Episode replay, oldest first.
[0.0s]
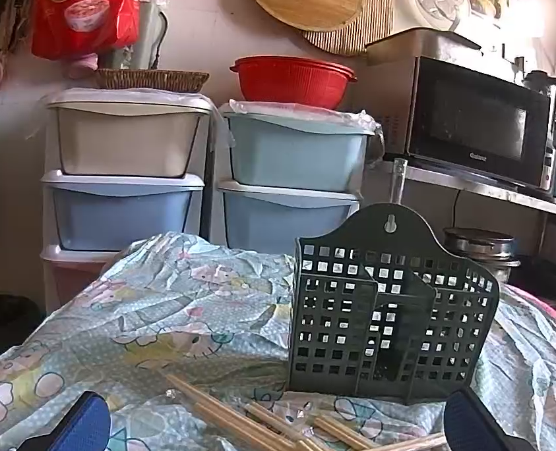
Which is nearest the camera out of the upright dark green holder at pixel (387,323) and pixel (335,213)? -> The upright dark green holder at pixel (387,323), I think.
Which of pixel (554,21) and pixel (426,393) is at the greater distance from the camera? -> That's pixel (554,21).
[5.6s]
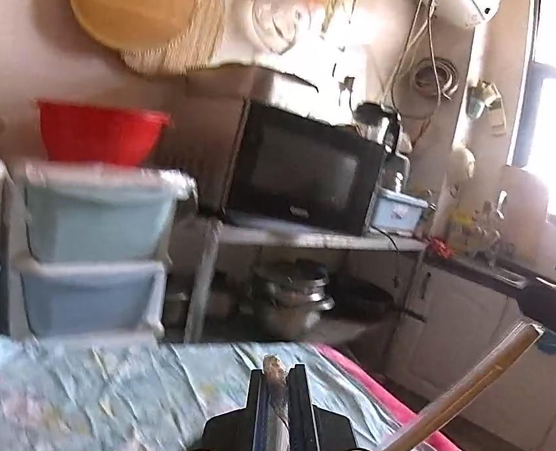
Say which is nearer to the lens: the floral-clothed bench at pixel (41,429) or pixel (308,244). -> The floral-clothed bench at pixel (41,429) sits closer.
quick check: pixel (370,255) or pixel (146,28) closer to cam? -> The closer one is pixel (146,28).
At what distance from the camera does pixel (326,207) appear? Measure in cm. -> The depth is 99.2 cm.
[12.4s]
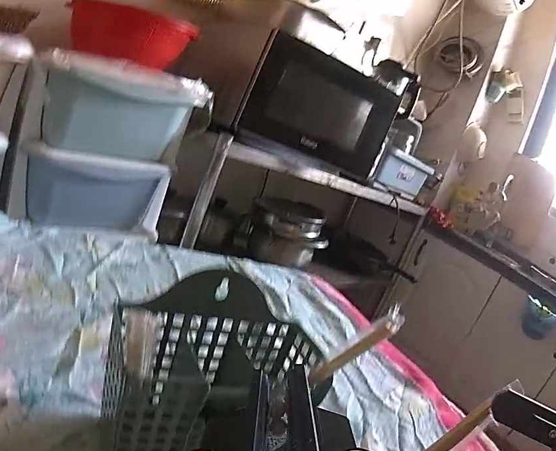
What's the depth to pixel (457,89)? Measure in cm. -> 187.9 cm.
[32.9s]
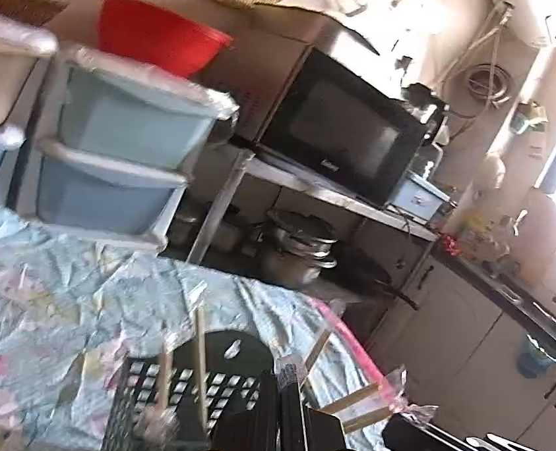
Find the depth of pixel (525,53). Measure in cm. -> The depth is 172.6 cm.
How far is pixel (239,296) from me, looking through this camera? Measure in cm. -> Pixel (239,296) sits about 72.2 cm away.
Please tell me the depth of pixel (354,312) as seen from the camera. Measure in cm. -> I'd say 173.1 cm.
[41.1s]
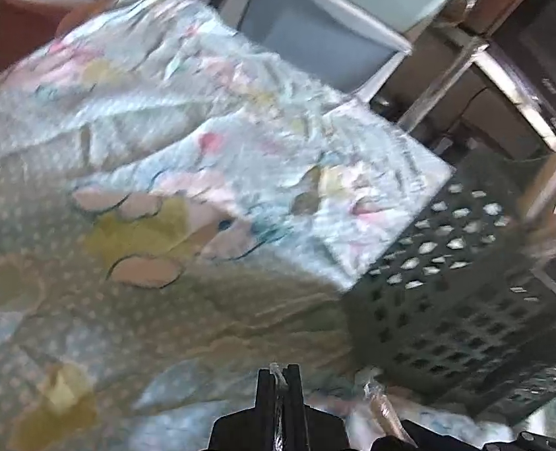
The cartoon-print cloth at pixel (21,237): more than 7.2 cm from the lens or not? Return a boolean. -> True
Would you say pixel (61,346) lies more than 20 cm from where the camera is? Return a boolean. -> False
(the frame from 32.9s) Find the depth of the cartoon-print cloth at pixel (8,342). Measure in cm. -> Approximately 35.5 cm.
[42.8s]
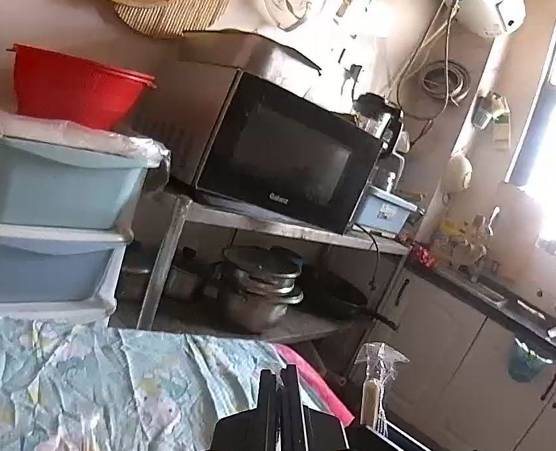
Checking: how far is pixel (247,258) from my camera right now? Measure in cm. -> Somewhere near 117.9 cm.
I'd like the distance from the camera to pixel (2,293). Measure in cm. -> It's about 60.1 cm away.
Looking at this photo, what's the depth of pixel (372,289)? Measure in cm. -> About 171.4 cm.
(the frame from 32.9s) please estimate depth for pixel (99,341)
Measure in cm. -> Looks like 43.8 cm.
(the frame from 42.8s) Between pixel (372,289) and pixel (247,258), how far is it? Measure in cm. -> Looks like 75.4 cm.
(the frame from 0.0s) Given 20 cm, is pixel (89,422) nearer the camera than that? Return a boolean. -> True
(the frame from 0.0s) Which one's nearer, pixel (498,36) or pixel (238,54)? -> Pretty sure it's pixel (238,54).
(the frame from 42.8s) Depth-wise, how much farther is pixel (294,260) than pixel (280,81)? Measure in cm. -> 53.7 cm more distance.
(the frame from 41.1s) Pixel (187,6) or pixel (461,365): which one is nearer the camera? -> Pixel (461,365) is nearer.
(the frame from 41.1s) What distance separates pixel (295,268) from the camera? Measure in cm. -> Pixel (295,268) sits about 23.0 cm away.
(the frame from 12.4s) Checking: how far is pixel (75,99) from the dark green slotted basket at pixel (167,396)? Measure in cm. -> approx 57.3 cm
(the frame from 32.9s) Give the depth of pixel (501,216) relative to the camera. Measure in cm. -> 196.6 cm, roughly.
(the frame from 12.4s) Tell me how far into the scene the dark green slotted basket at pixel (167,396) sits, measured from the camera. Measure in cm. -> 25.5 cm from the camera.
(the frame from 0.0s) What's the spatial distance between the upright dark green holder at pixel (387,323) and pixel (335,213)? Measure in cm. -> Close to 61.7 cm.
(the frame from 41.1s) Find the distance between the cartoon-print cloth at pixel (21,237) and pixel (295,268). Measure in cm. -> They're about 14.5 cm apart.
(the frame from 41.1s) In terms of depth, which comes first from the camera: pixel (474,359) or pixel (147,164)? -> The closer one is pixel (474,359).
